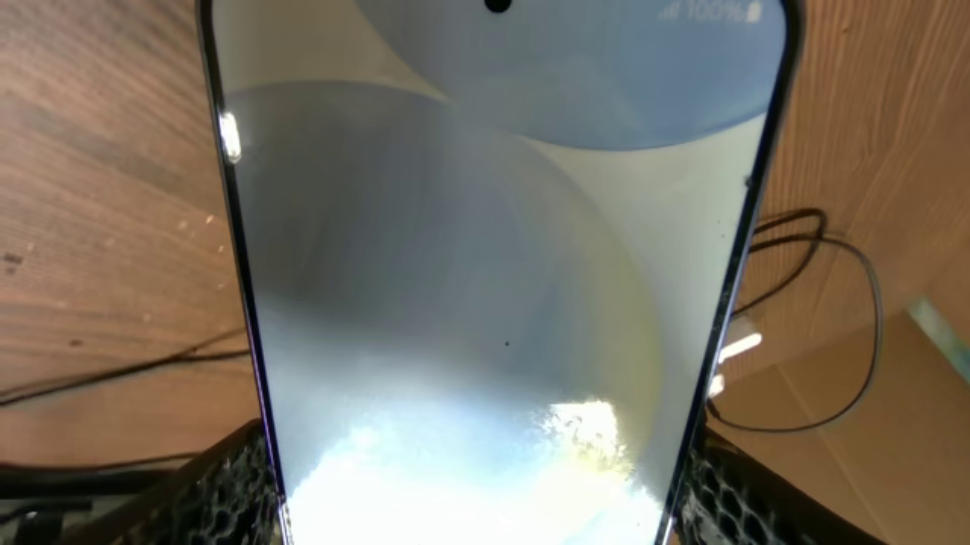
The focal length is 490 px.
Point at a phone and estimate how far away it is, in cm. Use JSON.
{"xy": [496, 153], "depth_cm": 6.1}
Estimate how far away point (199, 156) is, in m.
0.170
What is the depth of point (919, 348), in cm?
76.5
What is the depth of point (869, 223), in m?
0.407
